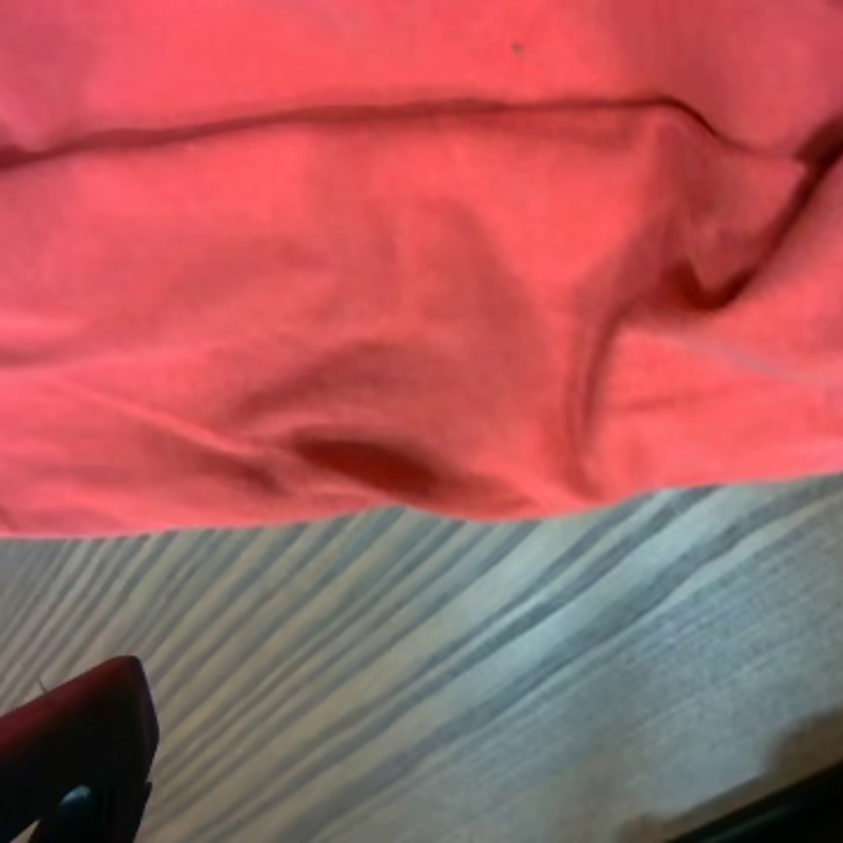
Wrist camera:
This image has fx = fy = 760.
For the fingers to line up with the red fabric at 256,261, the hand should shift 0.066 meters to the left.
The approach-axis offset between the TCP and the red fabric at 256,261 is 0.107 meters.
